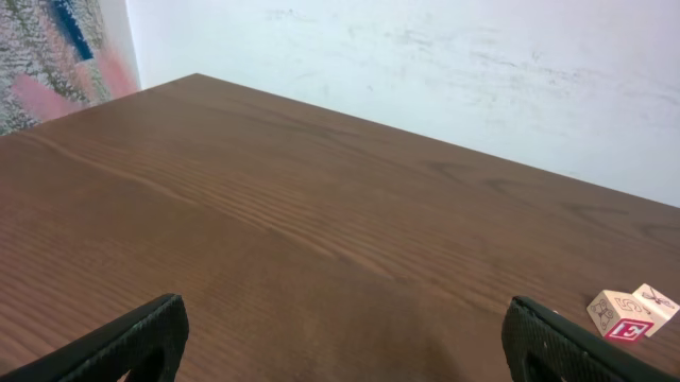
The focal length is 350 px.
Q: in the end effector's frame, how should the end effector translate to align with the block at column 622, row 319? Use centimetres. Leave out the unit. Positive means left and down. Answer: -23.8, 15.4
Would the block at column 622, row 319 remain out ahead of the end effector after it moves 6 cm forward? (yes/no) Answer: Yes.
